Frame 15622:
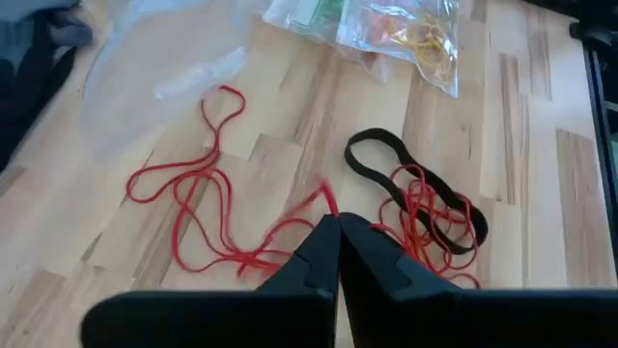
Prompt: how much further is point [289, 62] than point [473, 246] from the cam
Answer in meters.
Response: 0.066

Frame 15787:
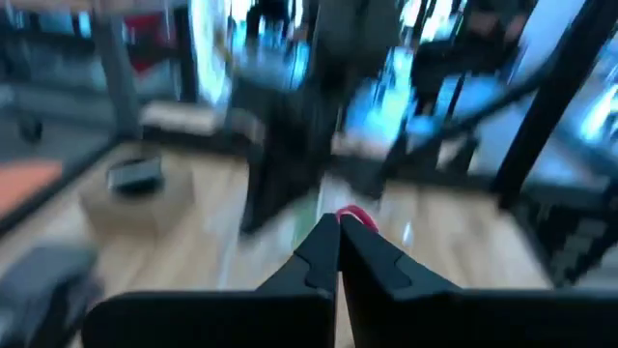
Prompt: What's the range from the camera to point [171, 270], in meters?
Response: 0.388

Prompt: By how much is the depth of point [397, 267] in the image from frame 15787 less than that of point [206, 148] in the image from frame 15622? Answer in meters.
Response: 0.216

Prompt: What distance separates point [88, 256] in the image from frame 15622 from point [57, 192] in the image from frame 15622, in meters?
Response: 0.061

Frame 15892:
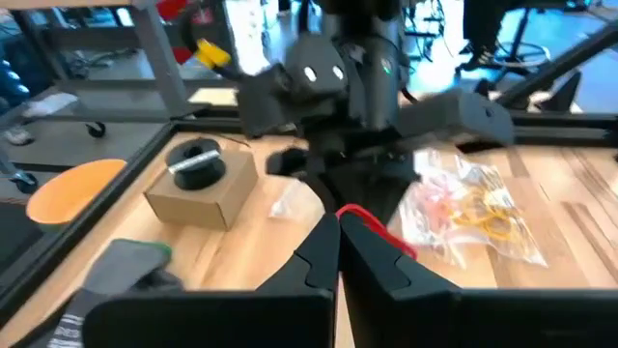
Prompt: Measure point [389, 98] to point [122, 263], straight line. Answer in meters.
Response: 0.326

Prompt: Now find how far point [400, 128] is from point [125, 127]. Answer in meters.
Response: 2.599

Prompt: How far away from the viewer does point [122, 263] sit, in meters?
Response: 0.340

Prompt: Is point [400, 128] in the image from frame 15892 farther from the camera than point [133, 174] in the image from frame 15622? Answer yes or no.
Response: no

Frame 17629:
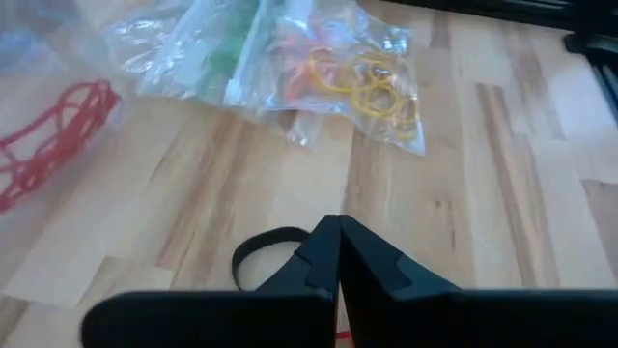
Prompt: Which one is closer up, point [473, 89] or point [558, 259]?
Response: point [558, 259]

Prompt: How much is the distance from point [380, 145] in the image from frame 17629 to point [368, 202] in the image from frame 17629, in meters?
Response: 0.053

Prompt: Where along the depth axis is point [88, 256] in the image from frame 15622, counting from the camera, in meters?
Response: 0.233

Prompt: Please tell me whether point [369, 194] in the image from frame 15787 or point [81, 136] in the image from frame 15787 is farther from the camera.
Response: point [81, 136] in the image from frame 15787

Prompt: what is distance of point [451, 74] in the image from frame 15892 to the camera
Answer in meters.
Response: 2.557

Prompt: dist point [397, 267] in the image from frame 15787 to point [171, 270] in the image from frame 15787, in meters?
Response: 0.386

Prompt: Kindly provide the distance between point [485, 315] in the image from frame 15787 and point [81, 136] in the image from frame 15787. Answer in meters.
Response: 2.667

